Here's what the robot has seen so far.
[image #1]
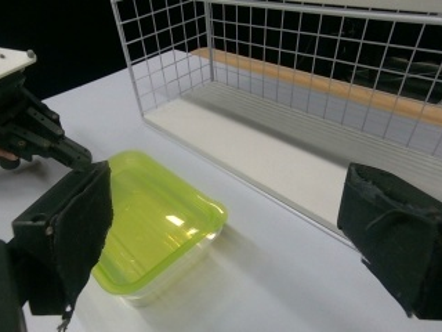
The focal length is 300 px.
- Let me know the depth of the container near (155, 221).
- 301 millimetres
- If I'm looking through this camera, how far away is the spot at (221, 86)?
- 514 millimetres
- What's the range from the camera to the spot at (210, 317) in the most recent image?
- 234 millimetres
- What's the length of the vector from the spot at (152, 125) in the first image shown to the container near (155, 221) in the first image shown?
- 189 millimetres
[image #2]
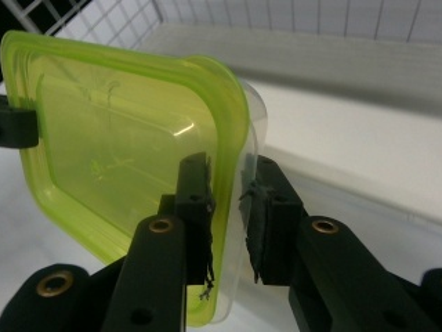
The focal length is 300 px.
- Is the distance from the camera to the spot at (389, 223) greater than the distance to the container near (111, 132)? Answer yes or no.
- yes
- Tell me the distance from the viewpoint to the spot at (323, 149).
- 234 millimetres
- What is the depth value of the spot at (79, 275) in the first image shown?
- 70 millimetres
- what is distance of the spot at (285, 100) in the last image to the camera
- 270 millimetres
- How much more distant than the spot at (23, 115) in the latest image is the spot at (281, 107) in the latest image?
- 108 millimetres
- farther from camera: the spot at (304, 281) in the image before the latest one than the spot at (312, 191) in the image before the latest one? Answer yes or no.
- no
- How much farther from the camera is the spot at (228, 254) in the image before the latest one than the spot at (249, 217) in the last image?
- 186 millimetres
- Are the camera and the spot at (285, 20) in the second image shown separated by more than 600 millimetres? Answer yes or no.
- no
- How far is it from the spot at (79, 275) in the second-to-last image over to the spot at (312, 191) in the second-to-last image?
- 275 millimetres
